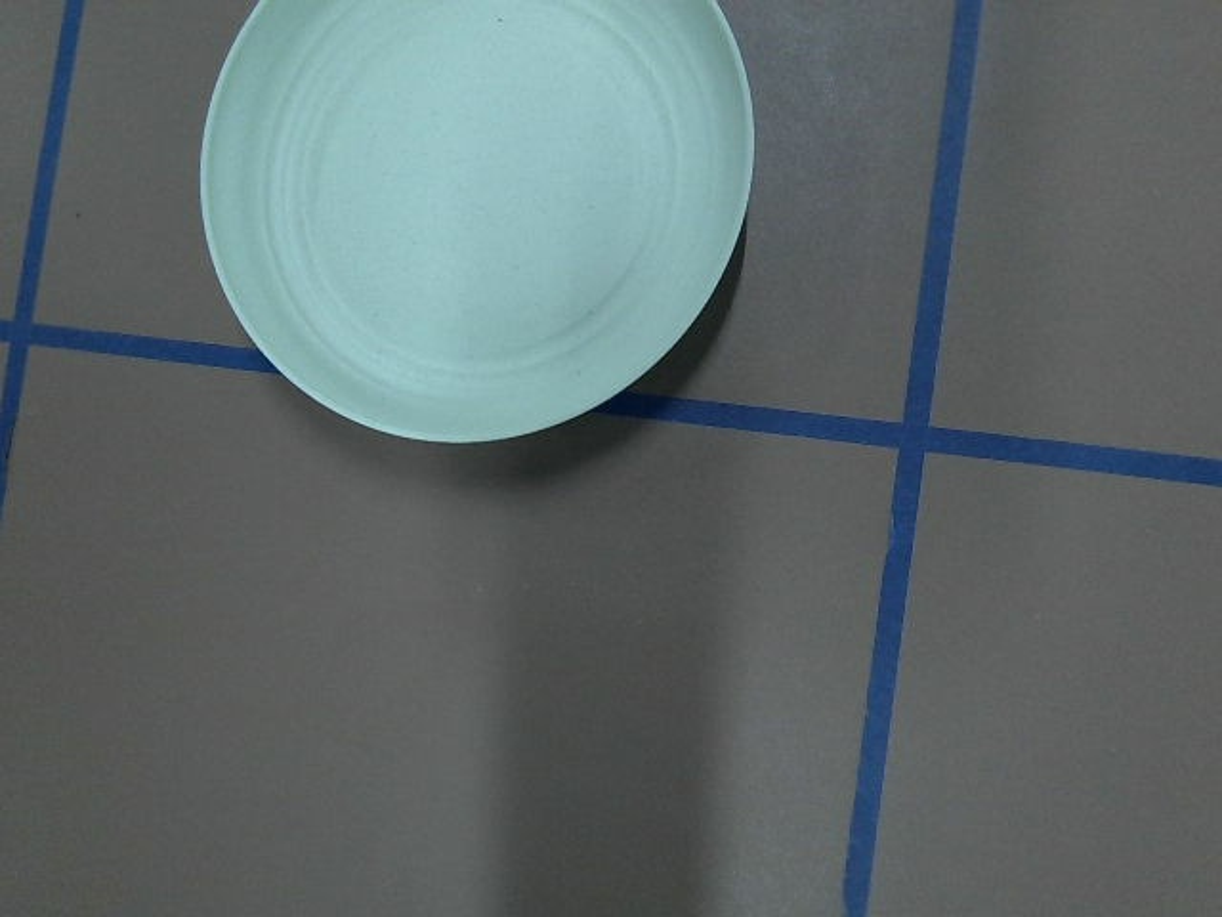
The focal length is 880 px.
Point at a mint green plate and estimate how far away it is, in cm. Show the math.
Location: (478, 201)
Edges: (205, 220), (741, 220)
Size in pixels = 741 − 205 = 536 px
Real size ≈ 22.2 cm
Distance = focal length × real size ÷ size in pixels = 880 × 22.2 ÷ 536 = 36.4 cm
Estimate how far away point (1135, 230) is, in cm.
33.9
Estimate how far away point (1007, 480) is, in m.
0.343
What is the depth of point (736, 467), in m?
0.359
